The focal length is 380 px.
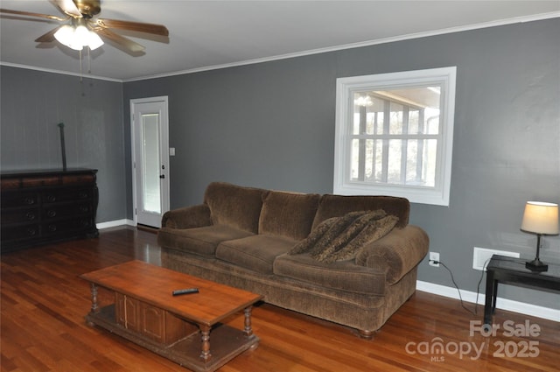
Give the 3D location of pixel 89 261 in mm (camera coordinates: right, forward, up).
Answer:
(-2191, 4406, -866)

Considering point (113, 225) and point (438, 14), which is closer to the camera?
point (438, 14)

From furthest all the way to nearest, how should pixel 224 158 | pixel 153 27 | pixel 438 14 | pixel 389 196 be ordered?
pixel 224 158, pixel 389 196, pixel 438 14, pixel 153 27

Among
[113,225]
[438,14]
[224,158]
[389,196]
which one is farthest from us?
[113,225]

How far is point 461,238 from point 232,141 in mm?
2931

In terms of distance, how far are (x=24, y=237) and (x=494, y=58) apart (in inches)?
215

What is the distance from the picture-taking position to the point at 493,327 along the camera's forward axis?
2.93 meters

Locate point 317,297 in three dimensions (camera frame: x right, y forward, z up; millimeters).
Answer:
(277, 2850, -827)

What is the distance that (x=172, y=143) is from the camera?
5.66 metres

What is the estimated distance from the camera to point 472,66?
327cm

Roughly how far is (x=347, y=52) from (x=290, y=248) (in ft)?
6.84

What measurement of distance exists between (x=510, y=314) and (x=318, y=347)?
176 cm

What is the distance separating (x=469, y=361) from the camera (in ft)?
8.07

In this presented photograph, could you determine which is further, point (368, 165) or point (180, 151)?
point (180, 151)

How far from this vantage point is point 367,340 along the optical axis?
2.69 m

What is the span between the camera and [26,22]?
3227 mm

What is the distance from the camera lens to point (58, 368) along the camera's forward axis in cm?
230

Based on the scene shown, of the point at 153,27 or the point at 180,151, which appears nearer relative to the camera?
the point at 153,27

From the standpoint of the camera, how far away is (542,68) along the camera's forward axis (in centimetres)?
300

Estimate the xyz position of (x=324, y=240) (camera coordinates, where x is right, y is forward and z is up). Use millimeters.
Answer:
(346, 3000, -425)

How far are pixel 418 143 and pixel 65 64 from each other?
4461 mm

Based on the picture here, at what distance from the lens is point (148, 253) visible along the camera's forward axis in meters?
4.76

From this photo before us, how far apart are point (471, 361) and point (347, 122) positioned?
244 cm
